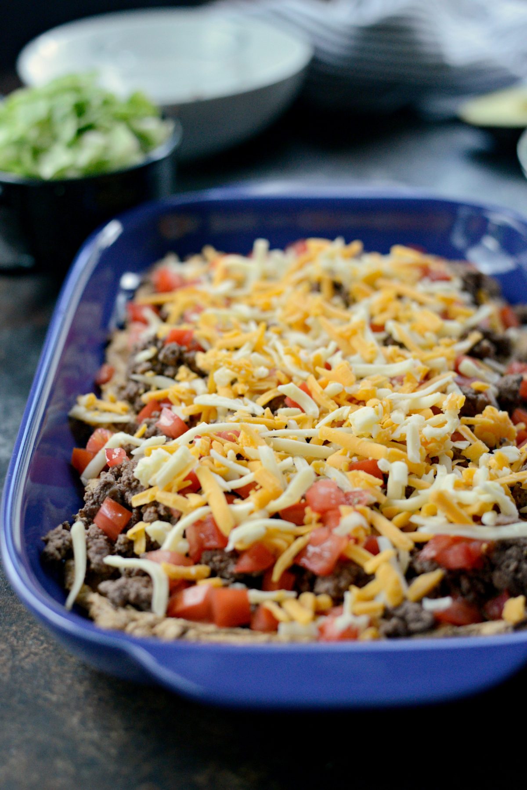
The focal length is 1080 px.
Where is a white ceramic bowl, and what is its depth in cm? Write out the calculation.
Location: (182, 68)
Endpoints: (28, 44), (298, 87)
Size in the image = √((298 − 28)² + (87 − 44)²) = 273 px
Actual size ≈ 20.5 cm
Depth = focal length × actual size / size in the image = 1080 × 20.5 / 273 = 81.1 cm
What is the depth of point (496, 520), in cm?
39.0
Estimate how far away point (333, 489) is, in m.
0.396
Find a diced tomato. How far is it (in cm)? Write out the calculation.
Location: (454, 552)
Endpoints: (421, 549), (483, 555)
Size in the image = √((483 − 421)² + (555 − 549)²) = 62 px
Actual size ≈ 2.2 cm
Depth = focal length × actual size / size in the image = 1080 × 2.2 / 62 = 38.3 cm
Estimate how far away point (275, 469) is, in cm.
40.1
